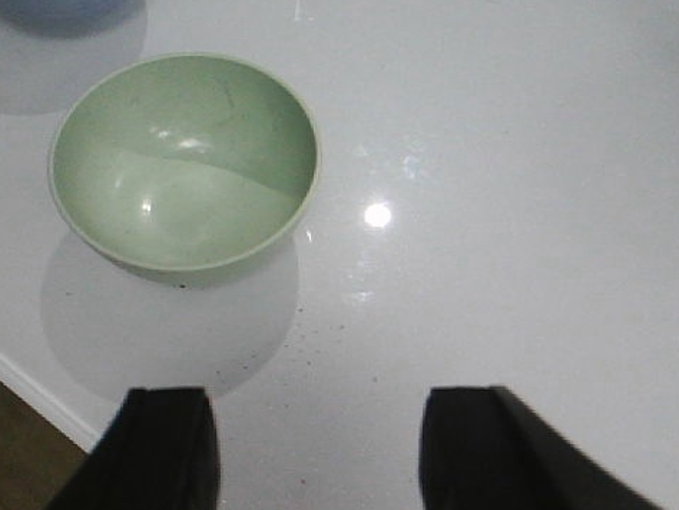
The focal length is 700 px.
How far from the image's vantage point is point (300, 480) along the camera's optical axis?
333mm

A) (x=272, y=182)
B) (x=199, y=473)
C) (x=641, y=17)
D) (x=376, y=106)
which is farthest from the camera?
(x=641, y=17)

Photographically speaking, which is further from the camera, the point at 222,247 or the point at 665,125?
the point at 665,125

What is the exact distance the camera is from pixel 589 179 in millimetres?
431

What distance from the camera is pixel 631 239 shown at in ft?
1.352

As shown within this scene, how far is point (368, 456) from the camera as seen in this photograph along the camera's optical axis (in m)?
0.341

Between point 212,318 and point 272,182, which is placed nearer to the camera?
point 212,318

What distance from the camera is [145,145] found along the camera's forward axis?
0.392 meters

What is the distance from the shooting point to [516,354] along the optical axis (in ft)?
1.223

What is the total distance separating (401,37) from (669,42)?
0.182 meters

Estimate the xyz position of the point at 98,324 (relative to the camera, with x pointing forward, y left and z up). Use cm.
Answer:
(36.2, 12.5, -3.6)

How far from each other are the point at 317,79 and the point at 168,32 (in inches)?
4.18

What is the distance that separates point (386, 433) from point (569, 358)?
0.105 metres

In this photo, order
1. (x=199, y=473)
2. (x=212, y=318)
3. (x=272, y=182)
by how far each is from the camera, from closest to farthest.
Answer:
(x=199, y=473) → (x=212, y=318) → (x=272, y=182)

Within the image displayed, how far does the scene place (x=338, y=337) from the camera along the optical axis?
1.210 ft

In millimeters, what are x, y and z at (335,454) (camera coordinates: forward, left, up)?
(340, 2, -96)

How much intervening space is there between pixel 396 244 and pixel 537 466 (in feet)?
1.018

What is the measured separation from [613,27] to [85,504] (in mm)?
502

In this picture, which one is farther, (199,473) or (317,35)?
(317,35)

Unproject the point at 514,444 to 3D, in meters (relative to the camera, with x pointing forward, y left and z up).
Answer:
(0.098, -0.024, -0.026)

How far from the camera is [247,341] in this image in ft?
1.192

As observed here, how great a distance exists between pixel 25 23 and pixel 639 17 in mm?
418

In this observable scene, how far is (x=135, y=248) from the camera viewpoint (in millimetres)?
370
